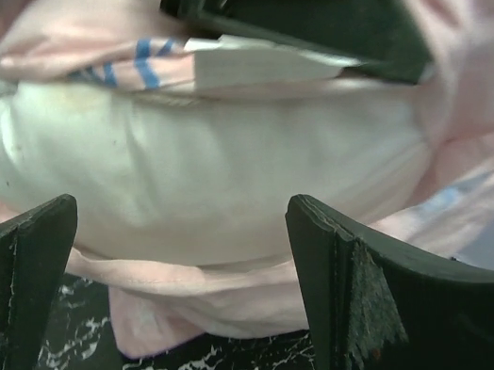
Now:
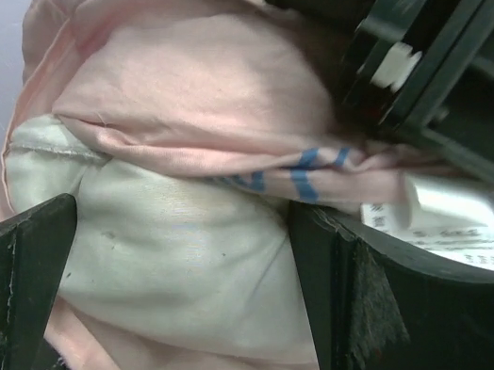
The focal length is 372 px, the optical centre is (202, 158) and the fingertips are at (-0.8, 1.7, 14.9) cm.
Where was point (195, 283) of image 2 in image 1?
[98, 170]
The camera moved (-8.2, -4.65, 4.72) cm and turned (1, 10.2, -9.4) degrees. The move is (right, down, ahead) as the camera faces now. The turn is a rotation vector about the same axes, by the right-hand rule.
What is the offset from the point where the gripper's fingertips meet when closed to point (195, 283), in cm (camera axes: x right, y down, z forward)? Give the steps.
Match in image 1: (98, 170)
Lens distortion: small
With the camera's turn undone = (98, 170) rotated by (-1, -10.2, 9.4) degrees = (21, 154)
Parallax in x = 21 - 195 = -174 px
Pixels from centre = 21 - 202 = -181 px
Depth = (focal length * move right - pixels from centre * move ahead) / parallax = (372 * (-8.2) - (-181) * 4.72) / (-174) = (-3050.4 - (-854.32)) / (-174) = -2196.08 / (-174) = 12.6 cm
Right of the camera = (x - centre x) * depth / focal length = (195 - 202) * 12.6 / 372 = -0.2 cm
Down from the camera = (y - centre y) * depth / focal length = (283 - 158) * 12.6 / 372 = 4.2 cm
From the fingertips = (right, down, depth) - fingertips = (-0.2, 4.2, 12.6) - (-0.8, 1.7, 14.9) = (0.6, 2.5, -2.3) cm
Between the fingers? maybe
